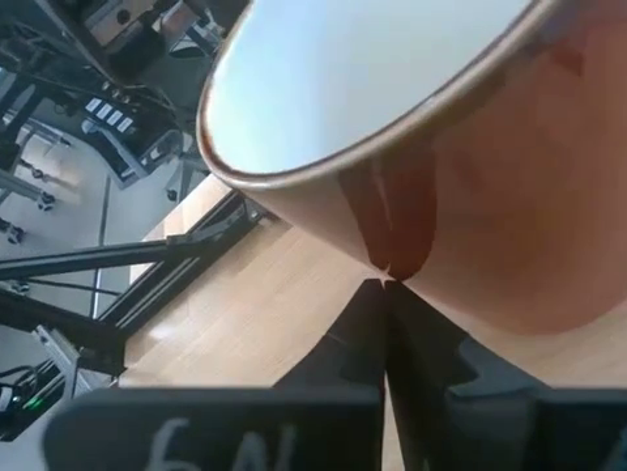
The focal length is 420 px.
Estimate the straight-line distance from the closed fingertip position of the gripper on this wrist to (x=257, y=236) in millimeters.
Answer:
449

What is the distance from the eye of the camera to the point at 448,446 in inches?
2.38

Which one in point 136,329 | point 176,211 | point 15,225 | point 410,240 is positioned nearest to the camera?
point 410,240

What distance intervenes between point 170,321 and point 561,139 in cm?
58.8

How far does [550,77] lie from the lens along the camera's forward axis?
0.06 m

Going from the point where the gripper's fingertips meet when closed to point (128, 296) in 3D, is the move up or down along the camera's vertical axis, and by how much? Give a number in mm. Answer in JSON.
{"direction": "down", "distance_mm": 71}

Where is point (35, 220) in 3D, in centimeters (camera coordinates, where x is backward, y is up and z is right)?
(-433.3, 14.8, -270.9)

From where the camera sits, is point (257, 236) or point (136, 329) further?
point (136, 329)

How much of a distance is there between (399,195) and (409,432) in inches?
1.77

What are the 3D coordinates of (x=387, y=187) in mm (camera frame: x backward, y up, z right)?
(-75, 9, 13)

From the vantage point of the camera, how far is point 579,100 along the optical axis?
0.07 metres

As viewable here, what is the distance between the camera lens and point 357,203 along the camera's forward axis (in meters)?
0.08

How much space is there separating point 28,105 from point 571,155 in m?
2.35

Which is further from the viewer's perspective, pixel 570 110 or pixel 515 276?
pixel 515 276

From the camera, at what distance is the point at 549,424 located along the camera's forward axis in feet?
0.12

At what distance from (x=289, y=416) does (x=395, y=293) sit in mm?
67

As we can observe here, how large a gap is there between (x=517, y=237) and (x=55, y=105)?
2275 mm

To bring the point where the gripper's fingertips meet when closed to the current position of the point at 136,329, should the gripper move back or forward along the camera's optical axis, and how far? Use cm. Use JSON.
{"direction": "forward", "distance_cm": 53.6}

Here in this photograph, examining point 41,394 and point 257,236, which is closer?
point 257,236

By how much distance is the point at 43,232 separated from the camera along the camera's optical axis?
4084 millimetres

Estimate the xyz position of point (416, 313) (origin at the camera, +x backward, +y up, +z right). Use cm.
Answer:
(-8.6, -1.6, 2.1)

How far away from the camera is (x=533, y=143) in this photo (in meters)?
0.07

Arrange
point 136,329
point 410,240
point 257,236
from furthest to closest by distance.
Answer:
point 136,329, point 257,236, point 410,240

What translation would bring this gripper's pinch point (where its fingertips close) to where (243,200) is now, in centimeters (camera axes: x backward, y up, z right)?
(-47.2, 6.6, -11.2)

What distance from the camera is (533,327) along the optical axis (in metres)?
0.13

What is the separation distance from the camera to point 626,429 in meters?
0.03

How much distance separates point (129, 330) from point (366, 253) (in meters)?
0.63
